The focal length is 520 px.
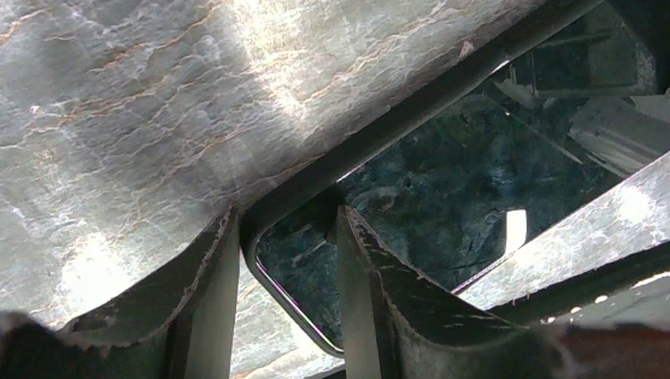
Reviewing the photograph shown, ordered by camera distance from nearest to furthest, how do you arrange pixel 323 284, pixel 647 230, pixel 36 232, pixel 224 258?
pixel 224 258
pixel 36 232
pixel 323 284
pixel 647 230

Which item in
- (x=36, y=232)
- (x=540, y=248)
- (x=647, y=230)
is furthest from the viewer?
(x=647, y=230)

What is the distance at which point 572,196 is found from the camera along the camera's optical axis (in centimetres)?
18.5

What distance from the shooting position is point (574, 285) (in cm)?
25.3

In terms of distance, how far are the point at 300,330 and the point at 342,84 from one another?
95 mm

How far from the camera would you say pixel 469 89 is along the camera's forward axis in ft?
0.48

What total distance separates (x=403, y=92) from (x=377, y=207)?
0.04 metres

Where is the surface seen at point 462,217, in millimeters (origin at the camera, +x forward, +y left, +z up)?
(171, -40, -9)

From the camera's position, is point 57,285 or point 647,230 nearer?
point 57,285

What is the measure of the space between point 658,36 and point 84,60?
16.1 cm

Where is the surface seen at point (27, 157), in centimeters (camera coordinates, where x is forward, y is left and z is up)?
(11.6, 7.2, 0.8)

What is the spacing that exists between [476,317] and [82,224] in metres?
0.10

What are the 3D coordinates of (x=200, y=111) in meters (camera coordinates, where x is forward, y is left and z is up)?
(0.128, 0.034, 0.020)

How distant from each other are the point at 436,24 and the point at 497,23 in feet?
0.07

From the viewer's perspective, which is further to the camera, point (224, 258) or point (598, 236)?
point (598, 236)

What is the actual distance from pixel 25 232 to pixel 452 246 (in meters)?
0.13

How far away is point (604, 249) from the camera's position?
0.800ft

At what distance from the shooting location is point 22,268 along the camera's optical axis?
0.13 metres

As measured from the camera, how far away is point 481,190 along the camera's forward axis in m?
0.17

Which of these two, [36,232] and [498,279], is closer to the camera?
[36,232]

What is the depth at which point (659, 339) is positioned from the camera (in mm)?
35

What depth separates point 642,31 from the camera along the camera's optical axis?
0.16 metres

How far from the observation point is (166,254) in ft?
0.49
